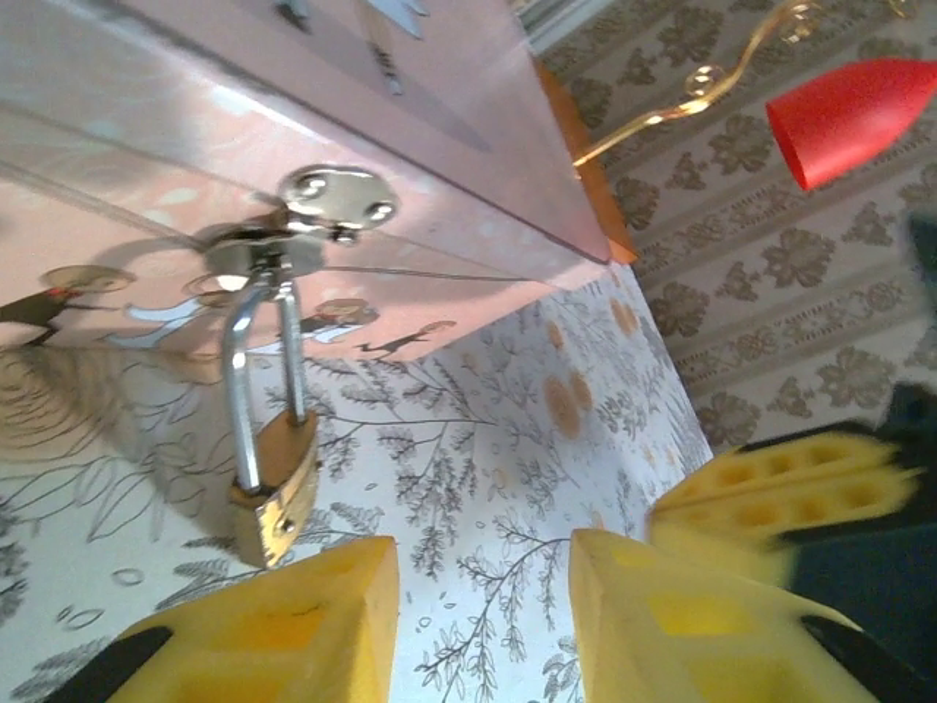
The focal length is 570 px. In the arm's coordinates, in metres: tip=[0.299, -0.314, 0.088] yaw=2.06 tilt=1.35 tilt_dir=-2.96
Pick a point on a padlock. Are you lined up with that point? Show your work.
Padlock: pixel (274, 486)
Spot straight below the gripper: (228, 642)
Error right in the image ≈ -0.014 m, ignoring height (the point only appears right of the landing spot because of the viewpoint)
Error up in the image ≈ 0.023 m
Image right, in the arm's axes = (cos(yaw), sin(yaw)) = (cos(2.06), sin(2.06)) = (-0.470, 0.883)
Image up, in the arm's axes = (-sin(yaw), cos(yaw)) = (-0.883, -0.470)
Move = error right · image right + error up · image up = -0.014 · (-0.470, 0.883) + 0.023 · (-0.883, -0.470) = (-0.014, -0.023) m
Target = tip + move = (0.299, -0.314) + (-0.014, -0.023) = (0.285, -0.337) m
Distance to move = √((-0.014)² + (-0.023)²) = 0.027 m
Lined up (within 0.02 m)? 0.027 ≥ 0.02, so no
